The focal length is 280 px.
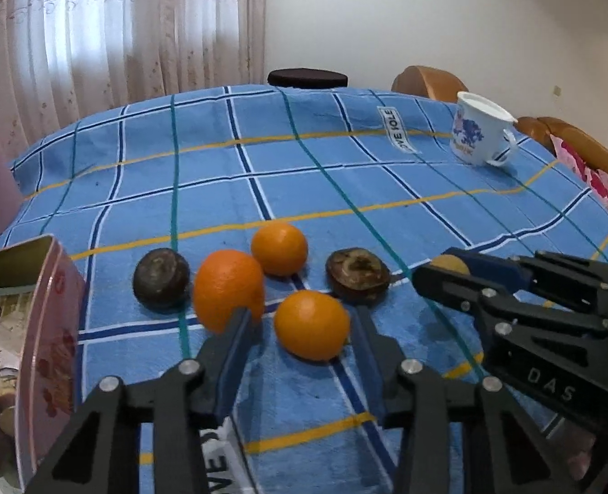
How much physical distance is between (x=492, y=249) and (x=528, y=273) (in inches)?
4.29

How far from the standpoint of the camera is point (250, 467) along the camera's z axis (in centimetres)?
9.5

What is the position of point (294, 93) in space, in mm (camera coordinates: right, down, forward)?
(-13, -213, 344)

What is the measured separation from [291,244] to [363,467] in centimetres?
13.3

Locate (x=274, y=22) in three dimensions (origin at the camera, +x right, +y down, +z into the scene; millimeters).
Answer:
(-252, -1938, 1811)

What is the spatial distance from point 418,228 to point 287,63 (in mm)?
2457

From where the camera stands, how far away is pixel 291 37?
6.258ft

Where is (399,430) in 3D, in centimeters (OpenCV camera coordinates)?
(4.8, 9.2, 11.1)

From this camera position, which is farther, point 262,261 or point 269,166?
point 269,166

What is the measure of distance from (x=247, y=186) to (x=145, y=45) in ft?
4.14

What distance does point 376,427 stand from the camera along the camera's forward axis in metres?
0.11

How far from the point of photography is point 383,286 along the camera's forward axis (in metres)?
0.16

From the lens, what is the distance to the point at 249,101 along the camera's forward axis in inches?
13.00

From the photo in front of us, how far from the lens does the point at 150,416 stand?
0.06 metres

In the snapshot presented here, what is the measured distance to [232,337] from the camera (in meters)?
0.09

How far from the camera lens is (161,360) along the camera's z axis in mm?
131

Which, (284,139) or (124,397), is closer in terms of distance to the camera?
(124,397)

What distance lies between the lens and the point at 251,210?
0.759 feet

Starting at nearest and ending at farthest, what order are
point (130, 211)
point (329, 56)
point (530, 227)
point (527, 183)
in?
point (130, 211) → point (530, 227) → point (527, 183) → point (329, 56)

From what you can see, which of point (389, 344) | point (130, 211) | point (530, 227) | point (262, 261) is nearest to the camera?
point (389, 344)

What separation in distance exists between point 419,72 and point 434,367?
151.4cm

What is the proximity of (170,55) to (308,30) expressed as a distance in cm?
140.1

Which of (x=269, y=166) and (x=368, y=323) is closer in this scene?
(x=368, y=323)
